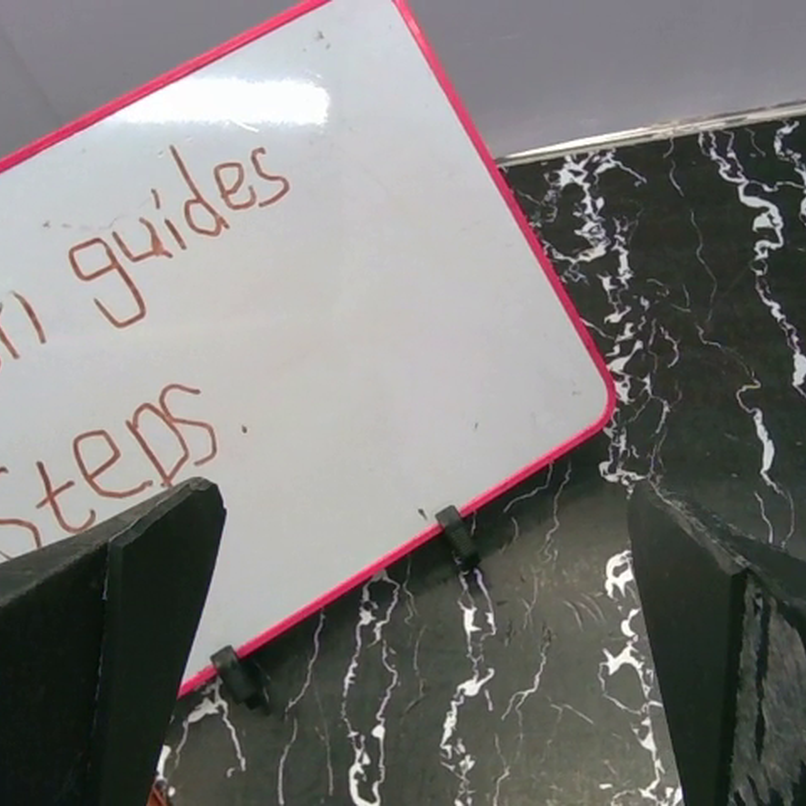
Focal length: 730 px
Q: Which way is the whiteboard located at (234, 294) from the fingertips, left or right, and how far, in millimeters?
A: 115 millimeters to the left, roughly.
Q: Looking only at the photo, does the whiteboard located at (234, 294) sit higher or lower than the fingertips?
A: In the photo, the whiteboard located at (234, 294) appears higher than the fingertips.
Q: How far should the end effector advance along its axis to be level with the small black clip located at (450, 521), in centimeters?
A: 14.4 centimeters forward.
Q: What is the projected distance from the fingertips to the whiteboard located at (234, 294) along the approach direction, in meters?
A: About 0.229 meters along the axis.
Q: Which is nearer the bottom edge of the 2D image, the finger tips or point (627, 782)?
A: Point (627, 782) is nearer the bottom of the 2D image than the finger tips.
